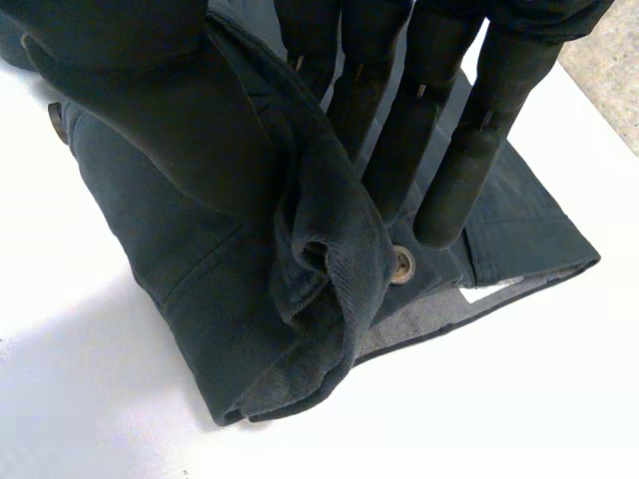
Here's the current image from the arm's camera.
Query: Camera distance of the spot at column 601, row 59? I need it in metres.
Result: 0.593
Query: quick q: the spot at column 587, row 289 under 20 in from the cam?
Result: Yes.
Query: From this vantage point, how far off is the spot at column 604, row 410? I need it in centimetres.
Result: 25.9
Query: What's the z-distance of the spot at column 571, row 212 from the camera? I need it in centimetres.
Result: 36.9
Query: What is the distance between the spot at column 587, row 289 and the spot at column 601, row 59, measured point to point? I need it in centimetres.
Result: 47.3
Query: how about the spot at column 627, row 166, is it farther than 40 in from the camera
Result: No.
